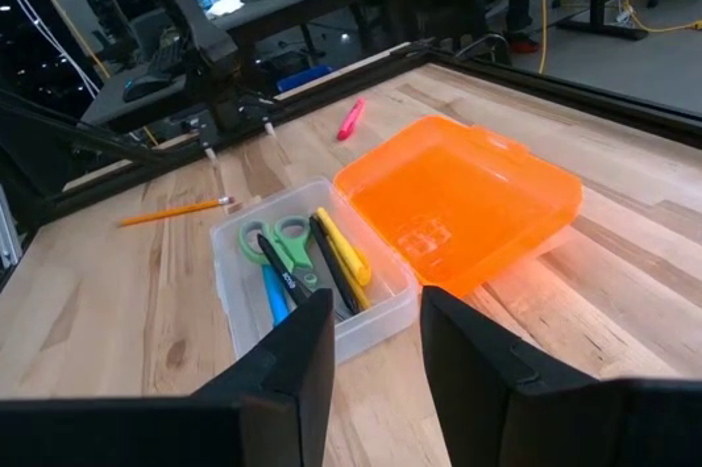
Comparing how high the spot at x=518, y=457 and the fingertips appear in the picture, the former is lower.
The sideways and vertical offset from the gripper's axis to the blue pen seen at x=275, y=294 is 5.9 cm to the left and 11.6 cm down.
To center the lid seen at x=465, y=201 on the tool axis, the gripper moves 10.8 cm to the right and 5.7 cm down.
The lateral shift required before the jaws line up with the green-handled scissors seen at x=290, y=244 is 5.2 cm to the left.
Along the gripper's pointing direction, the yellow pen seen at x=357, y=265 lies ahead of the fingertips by 22.0 cm.
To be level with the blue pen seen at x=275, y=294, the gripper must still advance 21.2 cm.
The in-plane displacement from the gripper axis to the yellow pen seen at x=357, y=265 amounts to 0.8 cm to the right and 9.4 cm down.
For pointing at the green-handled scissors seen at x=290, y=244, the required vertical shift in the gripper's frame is down.
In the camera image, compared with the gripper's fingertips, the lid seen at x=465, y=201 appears higher.
